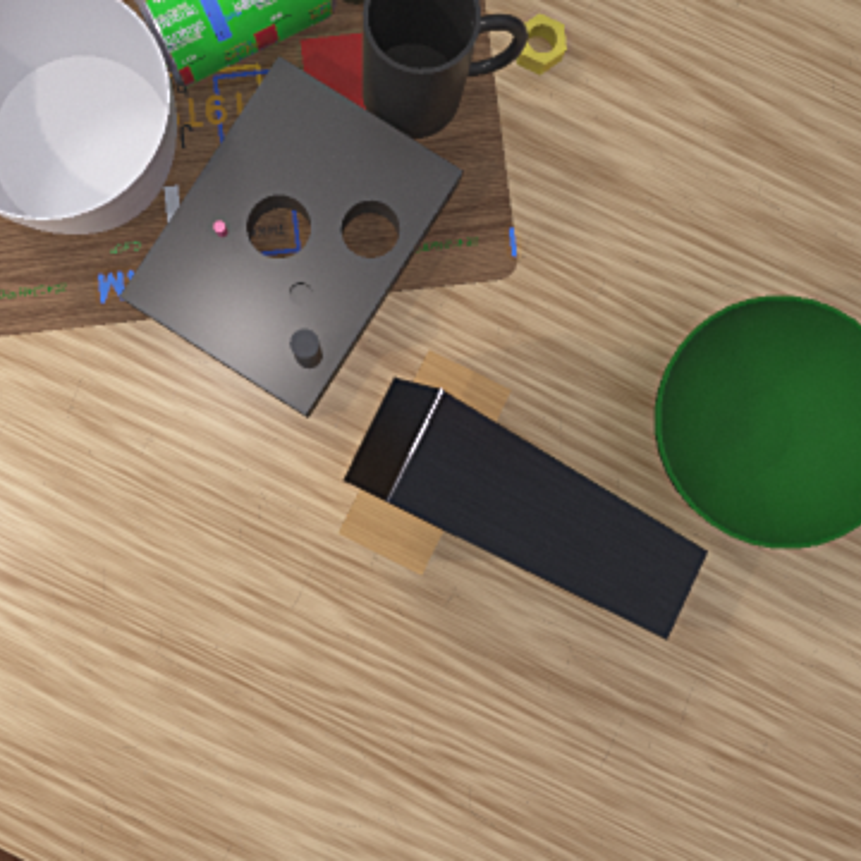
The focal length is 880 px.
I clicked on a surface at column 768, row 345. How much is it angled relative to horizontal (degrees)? 43°
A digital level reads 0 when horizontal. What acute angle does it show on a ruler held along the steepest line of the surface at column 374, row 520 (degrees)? 0°
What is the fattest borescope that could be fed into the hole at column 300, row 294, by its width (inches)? 0.6 in
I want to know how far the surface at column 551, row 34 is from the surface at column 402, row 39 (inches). 4.1 in
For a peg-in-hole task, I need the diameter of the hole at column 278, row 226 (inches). 1.7 in
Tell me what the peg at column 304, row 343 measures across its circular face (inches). 0.7 in
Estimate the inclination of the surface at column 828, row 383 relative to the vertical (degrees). 45°
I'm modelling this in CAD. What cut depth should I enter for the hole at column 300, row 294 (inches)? 0.2 in
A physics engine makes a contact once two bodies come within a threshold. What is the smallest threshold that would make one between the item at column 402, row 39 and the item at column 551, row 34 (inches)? 0.8 in
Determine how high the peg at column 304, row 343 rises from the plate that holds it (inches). 2.0 in
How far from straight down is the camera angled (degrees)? 6°
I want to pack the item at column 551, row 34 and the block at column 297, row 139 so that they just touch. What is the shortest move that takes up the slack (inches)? 3.8 in
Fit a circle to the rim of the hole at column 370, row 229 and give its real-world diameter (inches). 1.6 in
